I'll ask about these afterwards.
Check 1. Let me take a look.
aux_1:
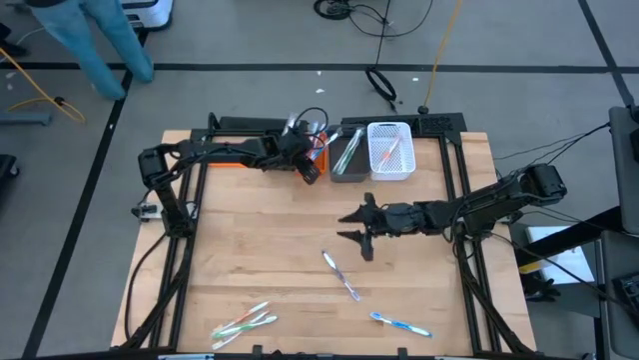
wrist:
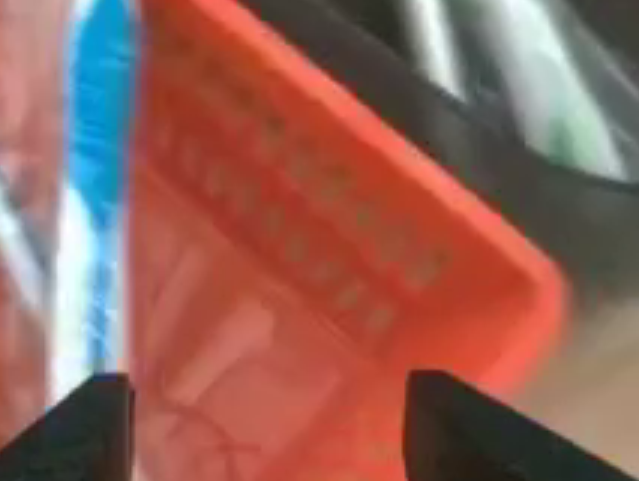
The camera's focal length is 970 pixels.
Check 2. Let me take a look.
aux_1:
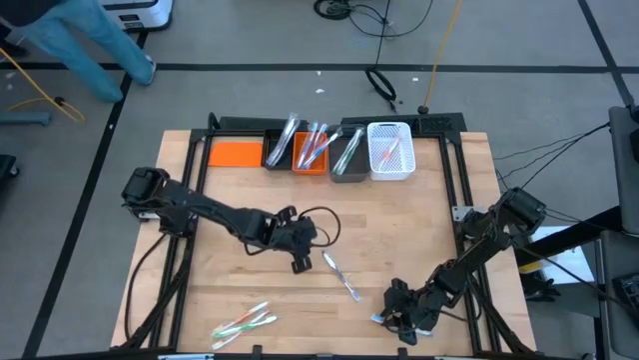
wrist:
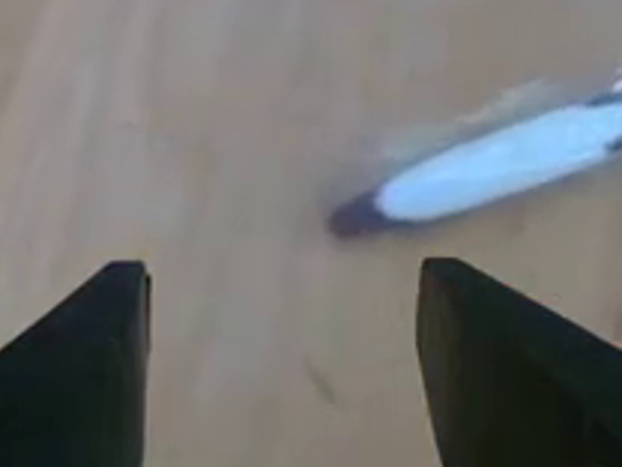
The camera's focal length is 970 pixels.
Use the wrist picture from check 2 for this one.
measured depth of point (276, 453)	20.4 centimeters
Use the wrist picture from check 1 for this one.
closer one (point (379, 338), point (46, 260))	point (46, 260)
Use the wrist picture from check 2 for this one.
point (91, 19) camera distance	21.5 centimeters
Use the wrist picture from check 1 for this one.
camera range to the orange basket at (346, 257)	17.9 centimeters
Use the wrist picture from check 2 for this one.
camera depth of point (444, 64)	22.2 centimeters
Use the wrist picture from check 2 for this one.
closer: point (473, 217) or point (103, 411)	point (103, 411)
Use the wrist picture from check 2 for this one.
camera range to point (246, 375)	20.6 centimeters
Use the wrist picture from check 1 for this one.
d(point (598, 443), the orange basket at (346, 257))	6.6 centimeters
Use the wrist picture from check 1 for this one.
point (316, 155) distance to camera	16.3 centimeters
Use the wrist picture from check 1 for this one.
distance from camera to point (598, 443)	20.3 centimeters
